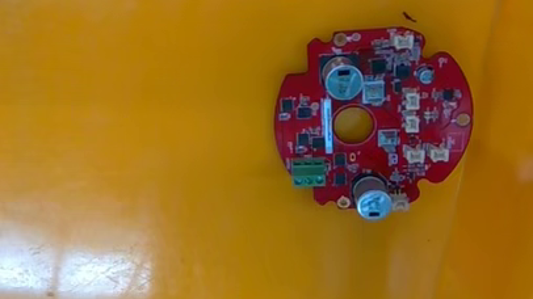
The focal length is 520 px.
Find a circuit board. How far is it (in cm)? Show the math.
Pixel: (418, 116)
Edges: (275, 130), (471, 114)
Size in the image = sqrt((471 - 275)^2 + (130 - 114)^2) = 197 px
True size: about 9.1 cm
Distance = focal length * true size / size in the image = 520 * 9.1 / 197 = 24.0 cm
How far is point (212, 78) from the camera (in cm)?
24.4
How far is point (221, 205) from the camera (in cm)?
26.7
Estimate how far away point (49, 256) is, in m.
0.28
